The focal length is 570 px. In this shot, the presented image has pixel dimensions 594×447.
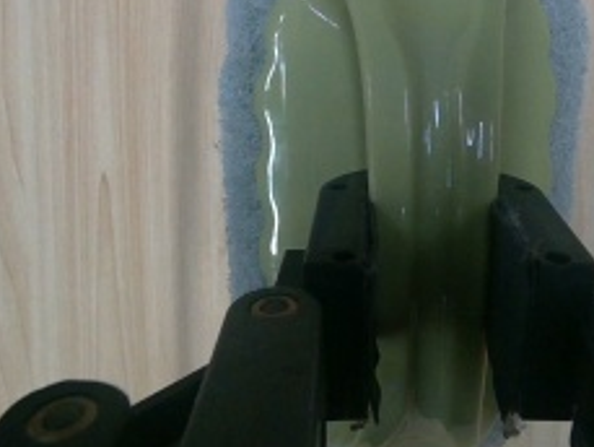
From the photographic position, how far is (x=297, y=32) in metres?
0.11

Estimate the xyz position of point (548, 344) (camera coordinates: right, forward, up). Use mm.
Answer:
(35, 75, -17)

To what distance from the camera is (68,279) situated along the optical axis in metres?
0.26

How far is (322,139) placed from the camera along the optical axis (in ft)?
0.37

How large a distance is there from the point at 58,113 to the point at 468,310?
20.8 centimetres

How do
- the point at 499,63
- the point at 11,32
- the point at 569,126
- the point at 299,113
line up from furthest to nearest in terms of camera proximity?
the point at 11,32, the point at 569,126, the point at 299,113, the point at 499,63

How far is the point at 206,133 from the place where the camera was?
0.696ft

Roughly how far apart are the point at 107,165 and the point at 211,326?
0.254 ft

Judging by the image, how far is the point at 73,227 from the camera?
0.827 ft

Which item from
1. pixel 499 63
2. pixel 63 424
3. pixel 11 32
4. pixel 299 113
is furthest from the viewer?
pixel 11 32

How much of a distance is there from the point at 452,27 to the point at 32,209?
0.734 ft

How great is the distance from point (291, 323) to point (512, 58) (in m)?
0.07

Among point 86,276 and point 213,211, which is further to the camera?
point 86,276

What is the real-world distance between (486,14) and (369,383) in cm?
6.2

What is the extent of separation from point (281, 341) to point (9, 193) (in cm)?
23.7

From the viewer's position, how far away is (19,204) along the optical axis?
266mm

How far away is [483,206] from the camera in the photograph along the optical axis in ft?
0.30

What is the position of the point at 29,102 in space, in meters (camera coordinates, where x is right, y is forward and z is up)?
(-0.112, 0.253, 0.051)

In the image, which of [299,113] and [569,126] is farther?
[569,126]

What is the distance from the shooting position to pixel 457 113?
0.292 feet

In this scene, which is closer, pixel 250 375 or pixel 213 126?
pixel 250 375

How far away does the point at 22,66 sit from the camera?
253mm

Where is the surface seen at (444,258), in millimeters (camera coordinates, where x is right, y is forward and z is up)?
(25, 92, -6)
